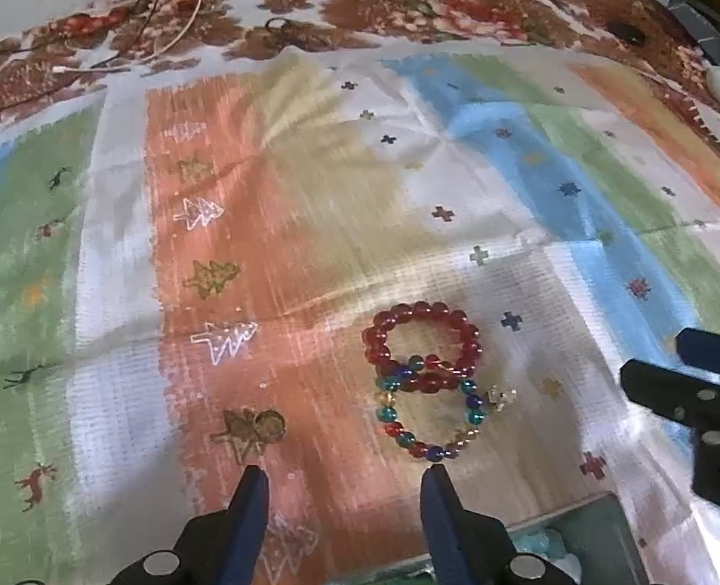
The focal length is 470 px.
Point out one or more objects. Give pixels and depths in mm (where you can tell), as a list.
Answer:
- multicolored bead bracelet (429, 415)
- striped cloth (108, 245): 337 mm

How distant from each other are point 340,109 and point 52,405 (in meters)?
0.398

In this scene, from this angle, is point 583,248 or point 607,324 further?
point 583,248

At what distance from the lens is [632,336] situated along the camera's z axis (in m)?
0.317

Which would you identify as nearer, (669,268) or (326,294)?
(326,294)

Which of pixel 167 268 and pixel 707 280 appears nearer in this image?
pixel 167 268

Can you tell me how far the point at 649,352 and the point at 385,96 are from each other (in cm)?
38.5

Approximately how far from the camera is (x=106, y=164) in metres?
0.405

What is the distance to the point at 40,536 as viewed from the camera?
19.1 cm

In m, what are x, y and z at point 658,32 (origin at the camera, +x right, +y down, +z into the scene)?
(0.693, -0.648, 0.799)

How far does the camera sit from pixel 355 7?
696 mm

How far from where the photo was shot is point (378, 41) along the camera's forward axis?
0.640 meters

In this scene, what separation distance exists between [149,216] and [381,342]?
22.3 cm

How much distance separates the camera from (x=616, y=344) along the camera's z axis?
310 mm

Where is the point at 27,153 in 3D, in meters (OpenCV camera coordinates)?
(-0.387, -0.184, 0.432)

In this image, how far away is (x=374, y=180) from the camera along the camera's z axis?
0.400 metres

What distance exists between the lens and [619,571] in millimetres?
164

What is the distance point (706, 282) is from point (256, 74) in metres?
0.562
